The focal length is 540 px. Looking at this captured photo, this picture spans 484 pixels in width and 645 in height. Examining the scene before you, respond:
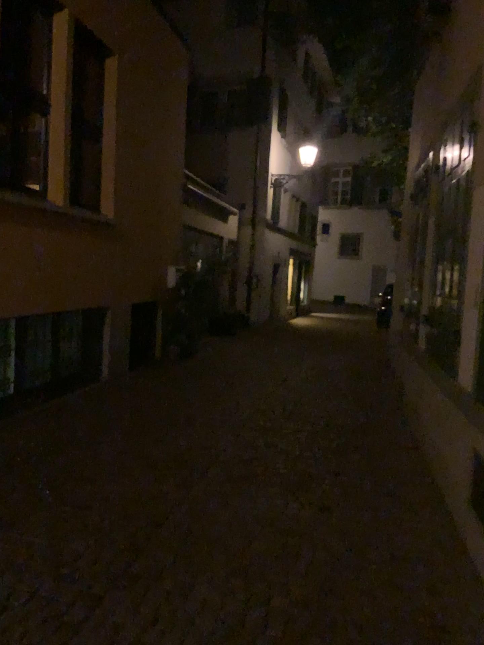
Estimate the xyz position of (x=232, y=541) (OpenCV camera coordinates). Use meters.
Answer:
(-0.05, 1.33, 3.19)

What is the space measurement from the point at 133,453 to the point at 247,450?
99cm

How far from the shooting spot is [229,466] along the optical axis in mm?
4375

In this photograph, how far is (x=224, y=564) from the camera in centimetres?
294

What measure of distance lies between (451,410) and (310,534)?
55.8 inches

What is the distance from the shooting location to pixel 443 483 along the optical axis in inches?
145

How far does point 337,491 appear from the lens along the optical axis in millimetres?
3961

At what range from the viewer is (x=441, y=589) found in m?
2.74

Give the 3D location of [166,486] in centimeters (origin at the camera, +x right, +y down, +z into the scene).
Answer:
(-54, 123, 390)

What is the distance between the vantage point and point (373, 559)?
119 inches

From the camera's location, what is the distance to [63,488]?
369 cm

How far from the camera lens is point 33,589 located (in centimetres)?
261

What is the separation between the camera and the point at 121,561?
2922 mm

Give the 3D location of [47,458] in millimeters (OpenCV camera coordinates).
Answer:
(-1478, 1096, 4145)
